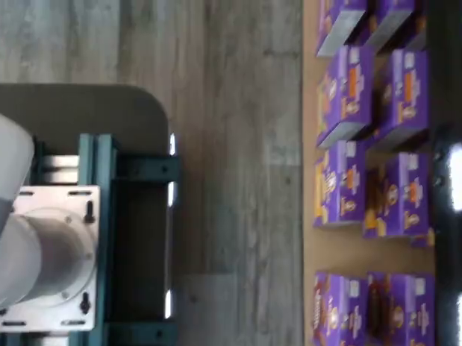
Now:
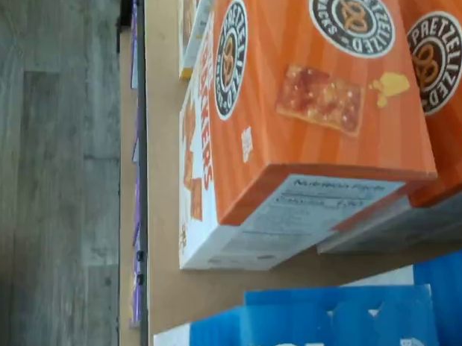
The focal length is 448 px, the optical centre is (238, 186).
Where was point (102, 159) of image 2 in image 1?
[282, 55]
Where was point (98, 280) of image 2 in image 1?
[279, 178]
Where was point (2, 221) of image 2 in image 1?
[191, 116]
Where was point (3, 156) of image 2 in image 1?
[188, 51]
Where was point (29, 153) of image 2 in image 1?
[212, 49]
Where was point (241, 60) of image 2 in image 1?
out of view
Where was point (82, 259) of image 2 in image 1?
[264, 157]
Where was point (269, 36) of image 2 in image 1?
out of view
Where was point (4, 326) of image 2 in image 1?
[197, 214]
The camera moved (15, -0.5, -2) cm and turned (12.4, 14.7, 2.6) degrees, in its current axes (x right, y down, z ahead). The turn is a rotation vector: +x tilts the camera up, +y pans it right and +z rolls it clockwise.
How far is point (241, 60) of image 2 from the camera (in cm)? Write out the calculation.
In image 1: out of view, so can't triangulate
Depth by eye ≈ 19.6 cm
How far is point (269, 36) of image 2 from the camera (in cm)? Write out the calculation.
In image 1: out of view, so can't triangulate
Depth by eye ≈ 18.0 cm
